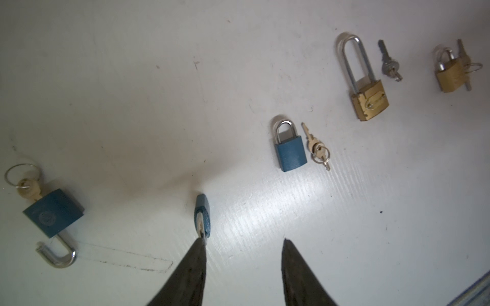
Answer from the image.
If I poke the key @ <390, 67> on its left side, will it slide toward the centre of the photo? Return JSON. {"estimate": "no"}
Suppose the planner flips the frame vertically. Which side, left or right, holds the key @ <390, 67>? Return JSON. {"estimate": "right"}
